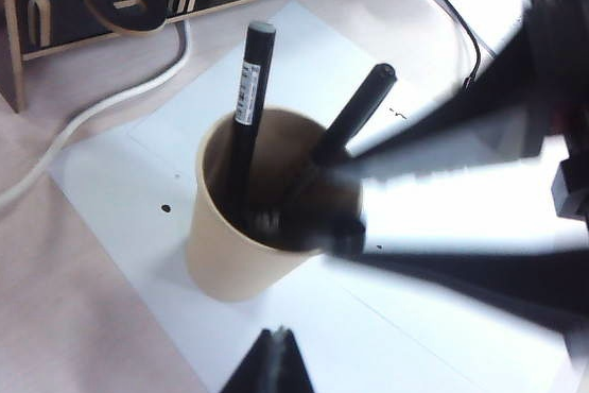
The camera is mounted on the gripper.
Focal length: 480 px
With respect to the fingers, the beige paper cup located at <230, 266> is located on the left.
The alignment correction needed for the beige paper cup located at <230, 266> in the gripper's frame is 3.3cm left and 6.5cm down.
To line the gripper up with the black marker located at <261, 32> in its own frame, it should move 1.8cm left and 2.8cm up.
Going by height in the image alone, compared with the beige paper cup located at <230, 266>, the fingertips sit lower.
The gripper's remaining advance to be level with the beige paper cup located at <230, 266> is 9.4cm.
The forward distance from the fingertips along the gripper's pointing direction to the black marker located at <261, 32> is 12.8cm.
